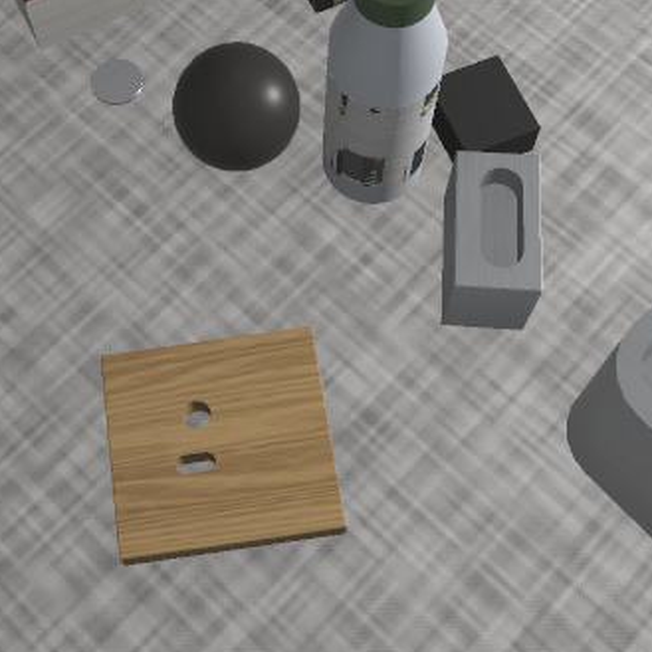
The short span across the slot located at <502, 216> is 1.7 centimetres.
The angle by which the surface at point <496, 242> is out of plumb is 90 degrees.
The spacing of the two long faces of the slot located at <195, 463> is 0.8 centimetres.
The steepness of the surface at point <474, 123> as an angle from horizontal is 0 degrees.
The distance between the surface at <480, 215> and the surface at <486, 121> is 6.2 centimetres.
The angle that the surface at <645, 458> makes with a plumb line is 0 degrees.
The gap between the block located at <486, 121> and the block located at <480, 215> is 1.1 centimetres.
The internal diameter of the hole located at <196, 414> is 1.2 centimetres.
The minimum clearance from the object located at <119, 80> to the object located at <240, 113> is 3.2 centimetres.
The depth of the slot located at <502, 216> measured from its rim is 1.4 centimetres.
